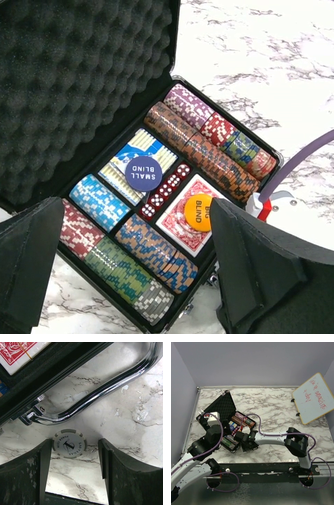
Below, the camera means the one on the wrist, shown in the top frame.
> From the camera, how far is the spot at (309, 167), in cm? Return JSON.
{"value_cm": 44.8}
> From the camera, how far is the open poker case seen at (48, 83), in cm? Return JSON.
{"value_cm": 23.6}
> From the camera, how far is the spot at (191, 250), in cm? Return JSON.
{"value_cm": 34.1}
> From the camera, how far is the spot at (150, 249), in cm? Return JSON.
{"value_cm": 31.1}
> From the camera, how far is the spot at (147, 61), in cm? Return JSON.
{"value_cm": 35.9}
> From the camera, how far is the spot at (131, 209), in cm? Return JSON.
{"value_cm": 33.8}
